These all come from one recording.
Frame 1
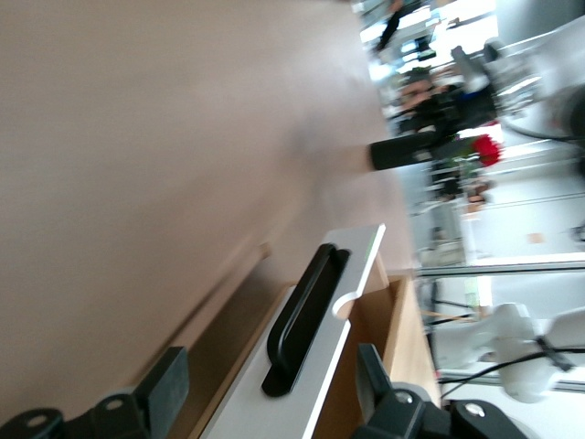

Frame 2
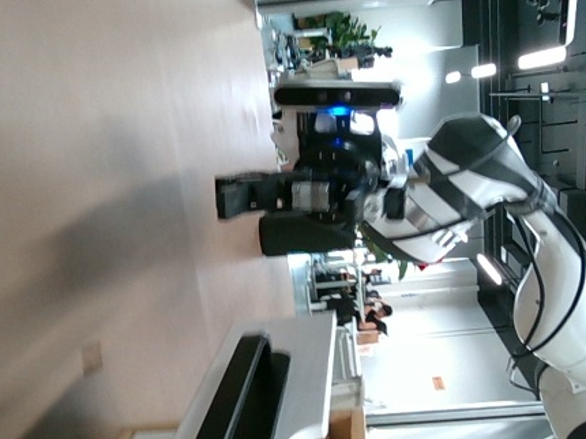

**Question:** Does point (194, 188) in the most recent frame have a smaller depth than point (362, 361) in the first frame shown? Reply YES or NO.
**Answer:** NO

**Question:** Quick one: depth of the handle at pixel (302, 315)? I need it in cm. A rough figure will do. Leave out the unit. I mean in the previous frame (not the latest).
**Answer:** 33

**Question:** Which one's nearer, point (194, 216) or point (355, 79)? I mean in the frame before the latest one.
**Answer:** point (194, 216)

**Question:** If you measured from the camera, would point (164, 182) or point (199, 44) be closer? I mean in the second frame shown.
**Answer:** point (164, 182)

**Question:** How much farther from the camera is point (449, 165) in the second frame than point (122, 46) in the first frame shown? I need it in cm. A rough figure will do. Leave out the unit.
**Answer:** 16

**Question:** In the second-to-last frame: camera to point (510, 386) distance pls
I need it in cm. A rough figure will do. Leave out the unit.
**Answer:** 80

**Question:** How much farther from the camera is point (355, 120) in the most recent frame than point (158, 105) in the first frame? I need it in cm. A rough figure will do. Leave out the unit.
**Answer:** 9

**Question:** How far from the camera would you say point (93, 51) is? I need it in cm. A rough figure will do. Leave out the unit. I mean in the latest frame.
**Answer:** 49

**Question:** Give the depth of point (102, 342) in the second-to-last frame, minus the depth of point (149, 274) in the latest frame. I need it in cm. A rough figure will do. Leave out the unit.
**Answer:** -23

